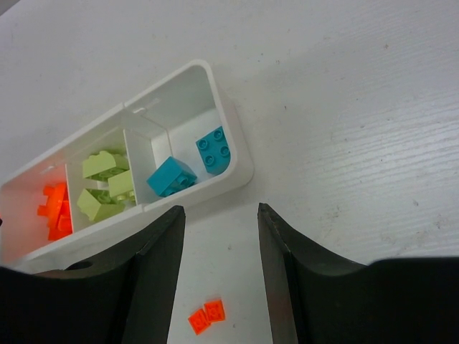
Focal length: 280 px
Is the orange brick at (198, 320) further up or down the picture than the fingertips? Down
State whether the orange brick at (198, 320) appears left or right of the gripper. Left
